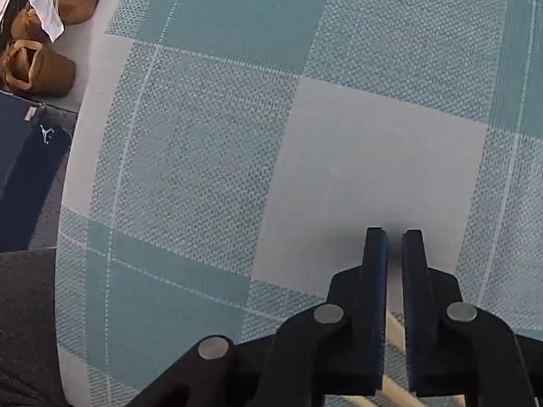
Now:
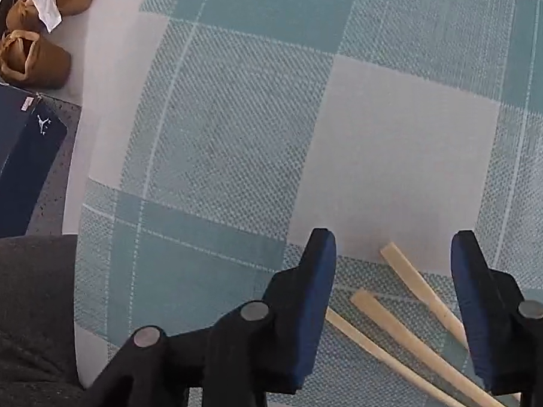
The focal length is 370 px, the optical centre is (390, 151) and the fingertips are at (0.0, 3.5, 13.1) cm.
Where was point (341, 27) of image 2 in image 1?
[308, 45]
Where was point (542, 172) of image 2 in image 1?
[535, 202]
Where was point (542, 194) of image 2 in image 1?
[534, 226]
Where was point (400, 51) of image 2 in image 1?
[373, 70]
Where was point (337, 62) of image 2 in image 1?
[302, 84]
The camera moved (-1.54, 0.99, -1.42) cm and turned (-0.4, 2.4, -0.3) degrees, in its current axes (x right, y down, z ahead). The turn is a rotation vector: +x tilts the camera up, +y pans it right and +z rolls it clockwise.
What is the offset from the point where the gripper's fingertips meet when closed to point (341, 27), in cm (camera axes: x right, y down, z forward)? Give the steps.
In image 1: (308, 45)
Lens distortion: small
Corrected for the turn = (308, 45) rotated by (0.4, -2.4, 0.3) degrees = (292, 41)
Disparity in x = 292 - 341 = -49 px
Pixels from centre = 292 - 390 = -98 px
Depth = (focal length · move right - pixels from centre · move ahead) / disparity = (370 · (-1.54) - (-98) · (-1.42)) / (-49) = (-569.8 - 139.16) / (-49) = -708.96 / (-49) = 14.5 cm
Right of the camera ≈ -2.0 cm
Down from the camera ≈ -5.1 cm
Offset = (right, down, depth) - fingertips = (-2.0, -5.1, 14.5) - (0.0, 3.5, 13.1) = (-2.0, -8.6, 1.4) cm
Between the fingers? no
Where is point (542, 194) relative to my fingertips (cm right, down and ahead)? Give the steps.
In image 1: (534, 226)
Lens distortion: too large to triangulate
Estimated depth ≈ 14.9 cm
Right of the camera ≈ 6.5 cm
Down from the camera ≈ 1.8 cm
Offset = (right, down, depth) - fingertips = (6.5, 1.8, 14.9) - (0.0, 3.5, 13.1) = (6.5, -1.7, 1.8) cm
Between the fingers? no
